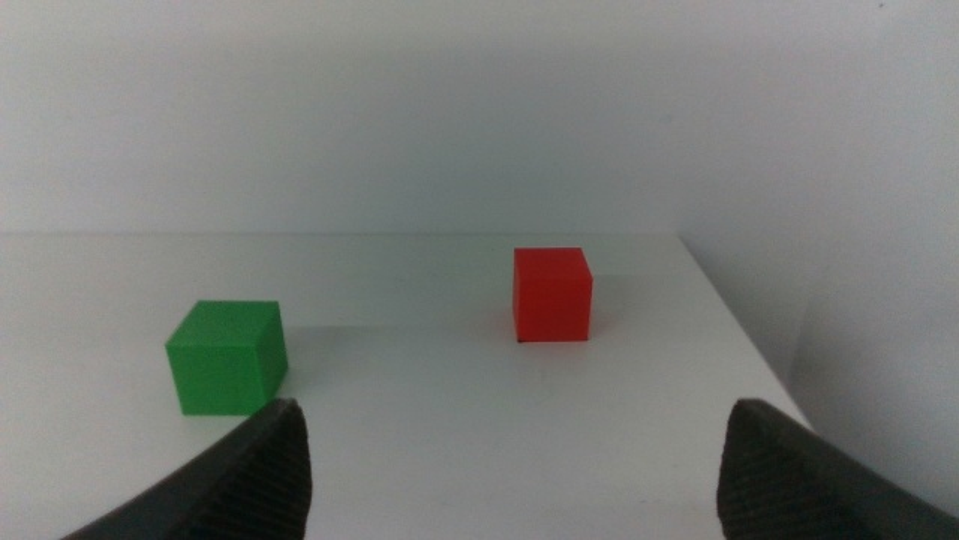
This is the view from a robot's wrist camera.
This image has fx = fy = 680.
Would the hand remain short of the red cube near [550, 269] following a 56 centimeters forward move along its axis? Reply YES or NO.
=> NO.
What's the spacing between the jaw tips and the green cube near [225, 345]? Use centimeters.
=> 31.0 centimeters.
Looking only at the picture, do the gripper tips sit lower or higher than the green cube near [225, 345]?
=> Lower.
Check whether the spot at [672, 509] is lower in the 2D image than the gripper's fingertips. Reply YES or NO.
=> YES.
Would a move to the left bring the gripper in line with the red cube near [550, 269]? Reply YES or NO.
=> NO.
